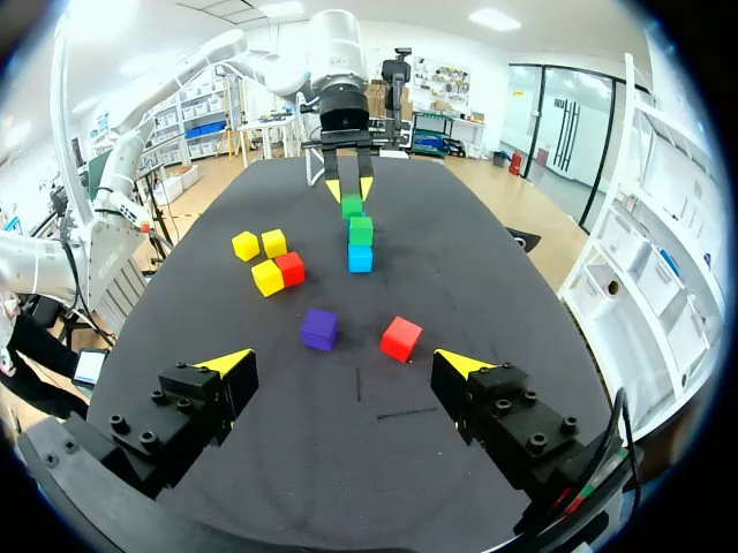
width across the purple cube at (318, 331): 3.5 cm
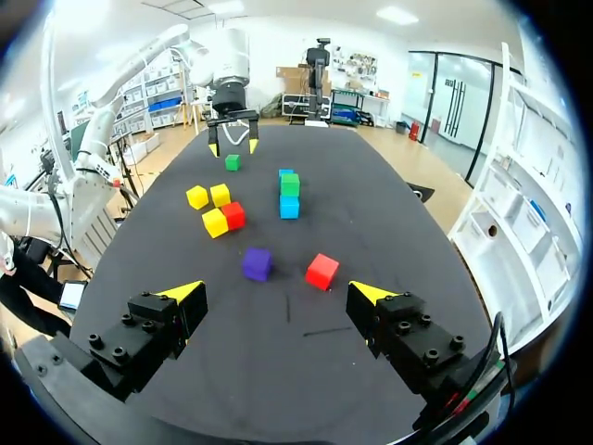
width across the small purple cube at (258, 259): 3.5 cm
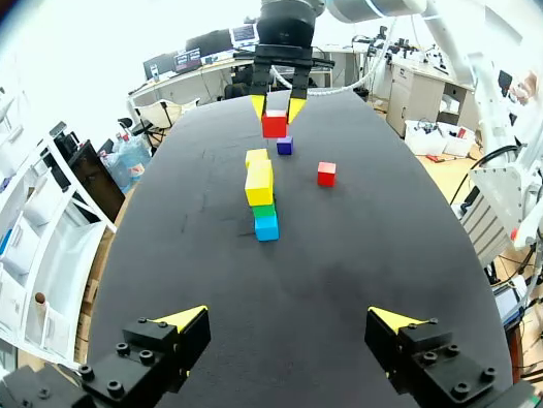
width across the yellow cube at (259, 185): 3.4 cm
